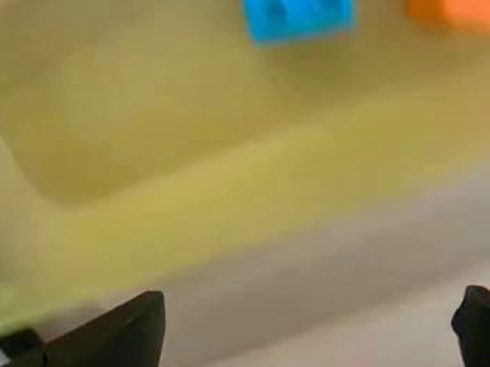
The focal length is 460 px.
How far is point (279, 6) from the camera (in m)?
0.13
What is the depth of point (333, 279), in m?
0.20
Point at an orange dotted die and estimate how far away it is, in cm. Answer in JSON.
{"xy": [459, 0], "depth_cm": 12.4}
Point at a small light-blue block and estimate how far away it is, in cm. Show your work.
Position in the image: (298, 2)
Edges: (244, 7), (353, 7)
Span in the image = 353 - 244 = 109 px
Real span: about 3.2 cm
Distance = focal length * real span / span in the image = 460 * 3.2 / 109 = 13.5 cm
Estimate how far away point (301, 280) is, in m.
0.20
